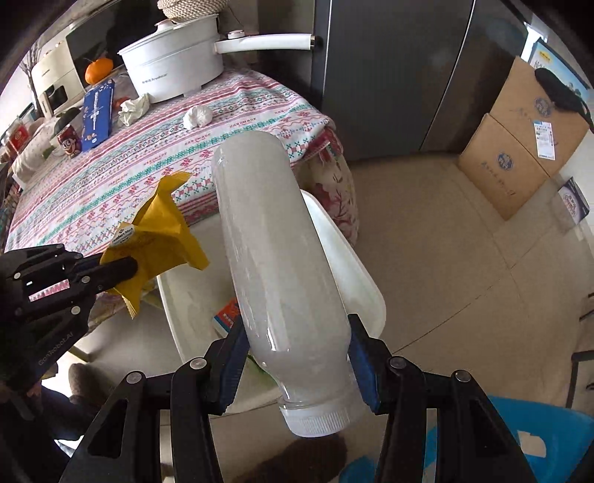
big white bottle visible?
yes
